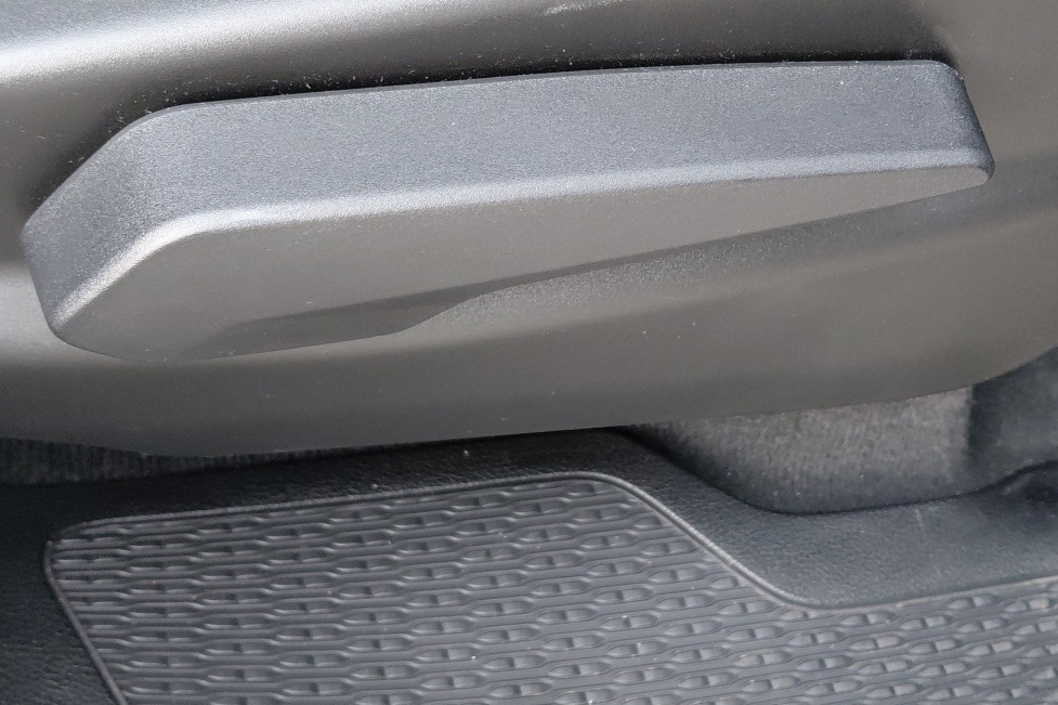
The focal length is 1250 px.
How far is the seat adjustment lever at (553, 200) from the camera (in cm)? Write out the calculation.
Endpoints: (21, 250), (980, 124)
True size ≈ 22.3 cm
Size in pixels = √((980 − 21)² + (250 − 124)²) = 967 px
Distance = focal length × true size / size in pixels = 1250 × 22.3 / 967 = 28.8 cm
